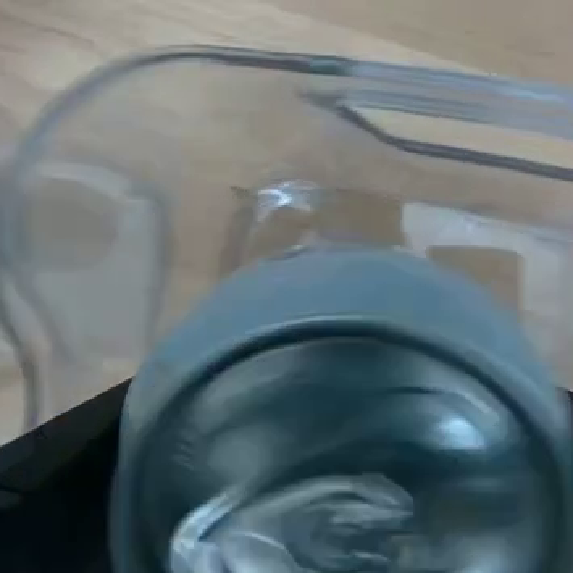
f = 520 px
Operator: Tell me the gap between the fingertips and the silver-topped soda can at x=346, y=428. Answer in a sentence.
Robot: From the end effector fingertips to the silver-topped soda can at x=346, y=428 it is 4 cm.
